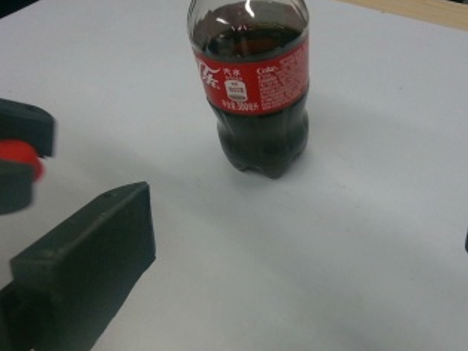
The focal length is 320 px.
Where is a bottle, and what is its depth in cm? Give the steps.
Location: (256, 89)
Edge pixels: (204, 86), (308, 86)
Size in the image = 308 - 204 = 104 px
Real size: about 5.6 cm
Distance from the camera = focal length * real size / size in the image = 320 * 5.6 / 104 = 17.2 cm
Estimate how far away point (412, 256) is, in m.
0.19
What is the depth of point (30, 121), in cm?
14.7
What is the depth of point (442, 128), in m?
0.25
